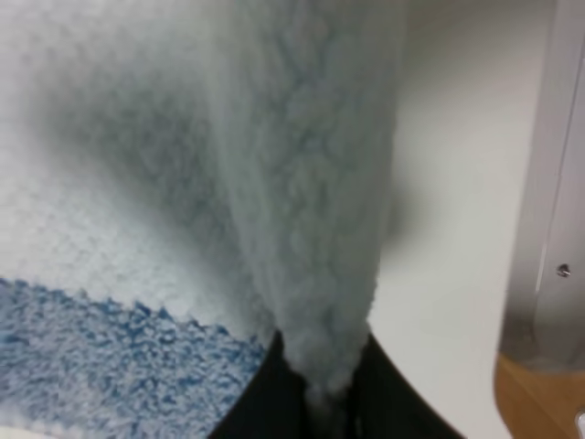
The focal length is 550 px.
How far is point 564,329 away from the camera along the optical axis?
21.6 cm

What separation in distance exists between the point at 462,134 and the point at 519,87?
23 mm

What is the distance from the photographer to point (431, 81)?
0.182m

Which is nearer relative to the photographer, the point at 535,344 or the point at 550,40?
the point at 550,40

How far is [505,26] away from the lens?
0.587 ft

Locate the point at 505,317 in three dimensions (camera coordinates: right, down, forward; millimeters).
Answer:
(81, 38, 213)

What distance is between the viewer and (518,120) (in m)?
0.189

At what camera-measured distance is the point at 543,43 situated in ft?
0.597

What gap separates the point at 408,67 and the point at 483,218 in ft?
0.200

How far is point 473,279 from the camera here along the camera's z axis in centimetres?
20.7

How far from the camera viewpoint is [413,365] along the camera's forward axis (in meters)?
0.215

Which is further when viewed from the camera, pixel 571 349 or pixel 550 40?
pixel 571 349

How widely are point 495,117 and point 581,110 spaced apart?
30mm

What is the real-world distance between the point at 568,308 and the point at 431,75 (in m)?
0.105

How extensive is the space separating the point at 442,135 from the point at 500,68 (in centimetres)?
2.8

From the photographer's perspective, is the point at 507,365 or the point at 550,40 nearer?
the point at 550,40

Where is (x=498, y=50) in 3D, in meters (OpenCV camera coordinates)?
(0.067, -0.054, 0.181)

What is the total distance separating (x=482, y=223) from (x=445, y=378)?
6.4 centimetres

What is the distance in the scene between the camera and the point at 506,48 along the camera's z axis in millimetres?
181

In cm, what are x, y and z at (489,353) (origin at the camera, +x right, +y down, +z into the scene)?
(7.6, 5.3, 21.7)

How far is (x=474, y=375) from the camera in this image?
220 millimetres
